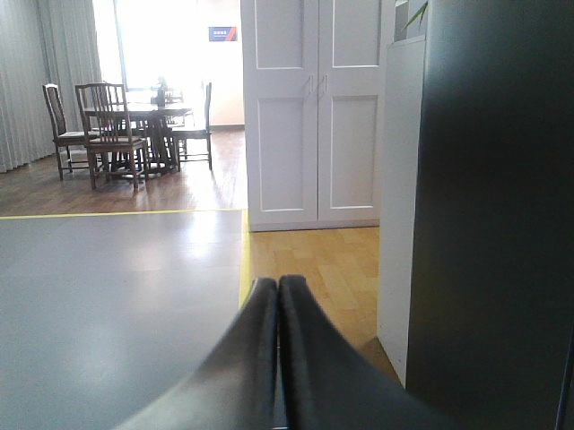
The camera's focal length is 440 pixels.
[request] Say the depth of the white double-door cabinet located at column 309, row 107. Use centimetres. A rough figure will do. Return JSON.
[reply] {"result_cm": 277}
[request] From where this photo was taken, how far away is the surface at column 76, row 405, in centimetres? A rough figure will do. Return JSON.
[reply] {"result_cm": 145}
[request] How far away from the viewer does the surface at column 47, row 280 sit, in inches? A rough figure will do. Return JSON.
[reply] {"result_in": 93}
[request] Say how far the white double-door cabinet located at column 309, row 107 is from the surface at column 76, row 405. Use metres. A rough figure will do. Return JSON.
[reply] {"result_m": 2.00}
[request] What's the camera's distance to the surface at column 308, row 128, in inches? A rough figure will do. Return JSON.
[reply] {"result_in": 110}
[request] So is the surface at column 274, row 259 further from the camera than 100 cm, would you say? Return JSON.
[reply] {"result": true}
